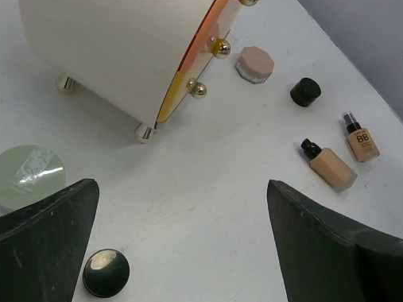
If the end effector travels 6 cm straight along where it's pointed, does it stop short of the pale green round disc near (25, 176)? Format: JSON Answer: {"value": true}
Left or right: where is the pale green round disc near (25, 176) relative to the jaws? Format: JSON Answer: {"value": "left"}
